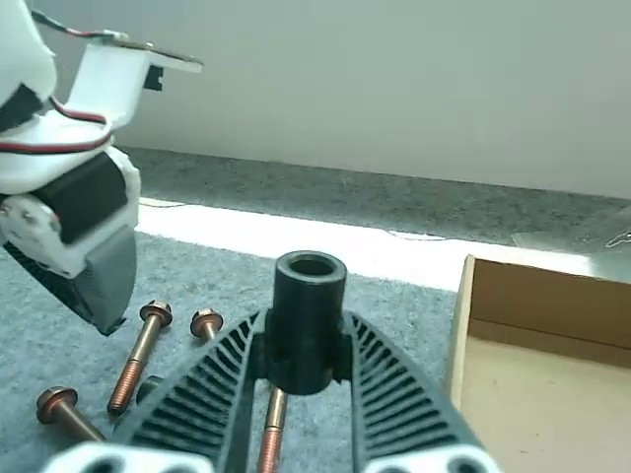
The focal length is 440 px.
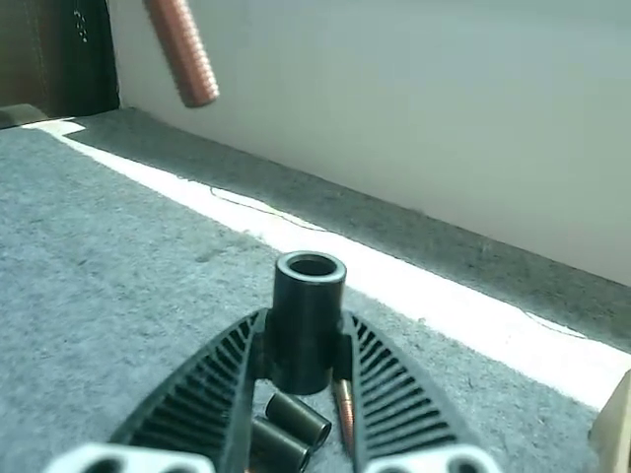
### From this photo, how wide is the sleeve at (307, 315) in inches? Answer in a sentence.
The span of the sleeve at (307, 315) from edge to edge is 0.7 inches.

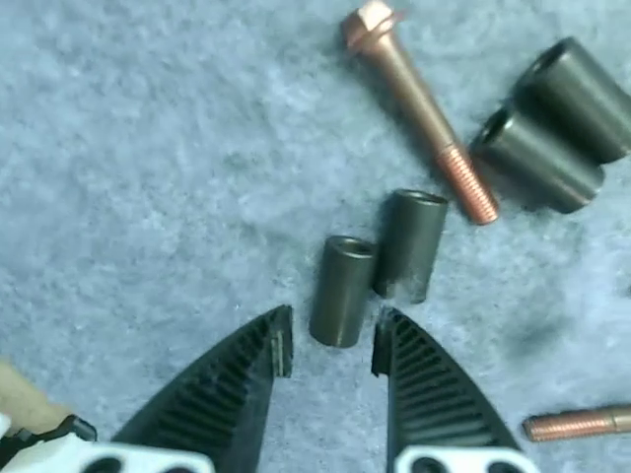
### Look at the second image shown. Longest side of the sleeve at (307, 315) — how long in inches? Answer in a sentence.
The estimated length of the sleeve at (307, 315) is 1.5 inches.

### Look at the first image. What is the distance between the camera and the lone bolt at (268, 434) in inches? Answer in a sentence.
The scene depth at the lone bolt at (268, 434) is 8.7 inches.

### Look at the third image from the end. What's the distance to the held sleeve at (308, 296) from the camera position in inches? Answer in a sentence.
The distance from the camera to the held sleeve at (308, 296) is 4.3 inches.

